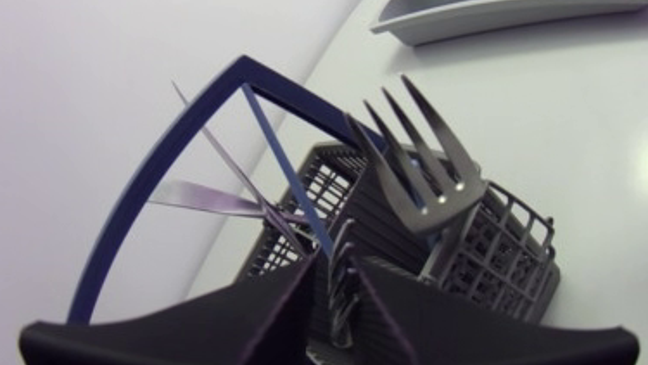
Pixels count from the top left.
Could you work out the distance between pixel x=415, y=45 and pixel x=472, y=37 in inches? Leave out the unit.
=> 4.1
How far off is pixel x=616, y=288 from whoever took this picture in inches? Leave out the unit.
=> 6.7
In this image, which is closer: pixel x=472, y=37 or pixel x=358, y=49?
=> pixel x=472, y=37
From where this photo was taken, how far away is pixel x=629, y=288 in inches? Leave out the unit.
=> 6.4
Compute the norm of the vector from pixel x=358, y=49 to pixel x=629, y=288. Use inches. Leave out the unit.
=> 22.0
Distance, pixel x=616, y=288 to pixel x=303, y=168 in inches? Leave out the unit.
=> 8.4
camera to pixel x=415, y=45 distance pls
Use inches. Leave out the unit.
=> 19.2
